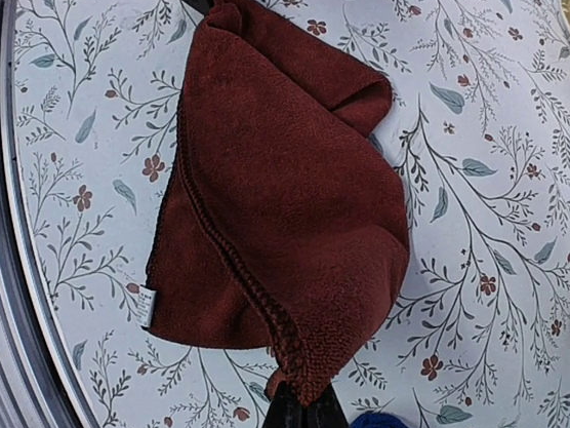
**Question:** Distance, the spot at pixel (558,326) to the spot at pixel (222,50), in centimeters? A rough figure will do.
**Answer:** Straight line: 35 cm.

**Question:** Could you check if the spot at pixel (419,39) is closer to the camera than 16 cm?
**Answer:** no

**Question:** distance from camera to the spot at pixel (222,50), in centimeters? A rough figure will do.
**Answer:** Its depth is about 22 cm.

